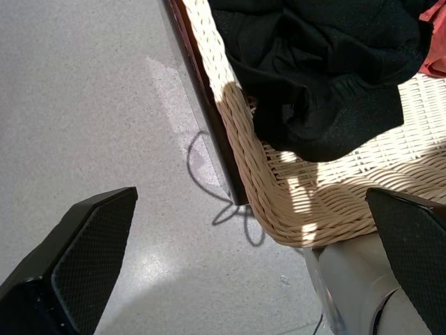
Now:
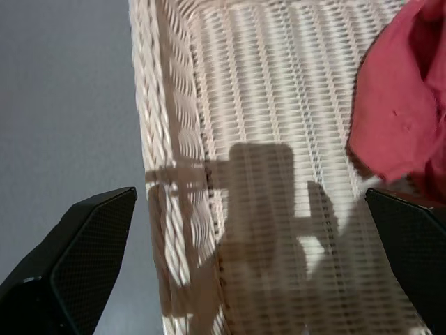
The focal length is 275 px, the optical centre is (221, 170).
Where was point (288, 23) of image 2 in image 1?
out of view
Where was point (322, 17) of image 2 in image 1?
out of view
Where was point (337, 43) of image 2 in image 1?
out of view
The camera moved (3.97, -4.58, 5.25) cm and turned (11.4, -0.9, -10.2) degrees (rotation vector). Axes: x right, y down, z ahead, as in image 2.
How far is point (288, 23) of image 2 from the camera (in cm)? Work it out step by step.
Match in image 1: out of view, so can't triangulate
Estimated depth: about 22.2 cm
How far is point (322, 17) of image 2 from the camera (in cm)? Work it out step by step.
Match in image 1: out of view, so can't triangulate
Estimated depth: about 22.2 cm
